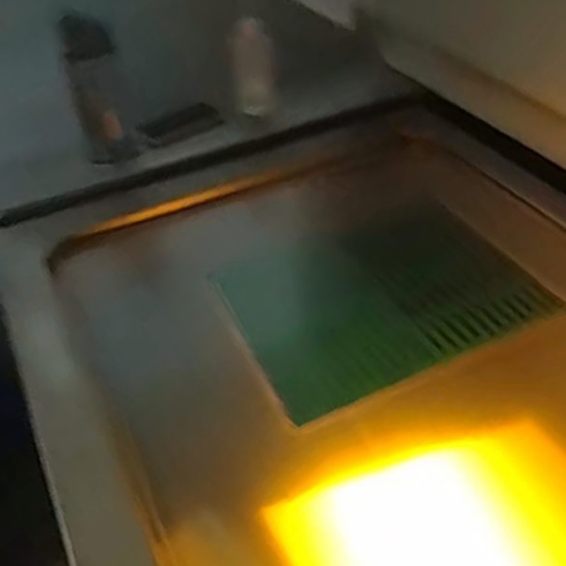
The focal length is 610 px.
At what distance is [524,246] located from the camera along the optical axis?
1.123 meters

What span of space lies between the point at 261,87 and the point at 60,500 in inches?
34.94

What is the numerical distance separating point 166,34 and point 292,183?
69.3 centimetres

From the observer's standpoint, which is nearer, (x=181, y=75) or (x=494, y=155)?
(x=494, y=155)

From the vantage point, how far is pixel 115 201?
43.31 inches

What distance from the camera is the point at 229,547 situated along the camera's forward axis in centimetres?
73.5

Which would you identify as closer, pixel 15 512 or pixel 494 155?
pixel 494 155

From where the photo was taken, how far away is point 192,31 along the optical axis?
1.591 m

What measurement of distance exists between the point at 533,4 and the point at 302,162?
1.553 ft

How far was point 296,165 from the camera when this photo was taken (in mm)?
1195

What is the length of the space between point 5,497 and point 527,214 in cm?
155.1

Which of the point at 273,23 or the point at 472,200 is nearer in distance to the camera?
the point at 472,200

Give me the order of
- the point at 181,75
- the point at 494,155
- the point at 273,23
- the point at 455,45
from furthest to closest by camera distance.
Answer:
the point at 181,75 > the point at 273,23 > the point at 494,155 > the point at 455,45

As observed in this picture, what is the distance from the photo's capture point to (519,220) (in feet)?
3.685

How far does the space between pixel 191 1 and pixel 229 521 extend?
127.1 centimetres

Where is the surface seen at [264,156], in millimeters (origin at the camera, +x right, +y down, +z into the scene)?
(-37, -245, 1187)

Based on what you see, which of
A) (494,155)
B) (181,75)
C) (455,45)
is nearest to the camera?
(455,45)

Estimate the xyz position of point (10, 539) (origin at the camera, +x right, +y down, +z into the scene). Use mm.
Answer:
(-756, 711, 1663)

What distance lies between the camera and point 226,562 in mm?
732

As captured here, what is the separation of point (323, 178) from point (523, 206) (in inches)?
14.37

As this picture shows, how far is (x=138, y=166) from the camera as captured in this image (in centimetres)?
110.2

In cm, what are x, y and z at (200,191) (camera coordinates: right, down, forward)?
(-14.8, -16.4, 109.1)

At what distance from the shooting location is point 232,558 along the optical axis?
734 mm
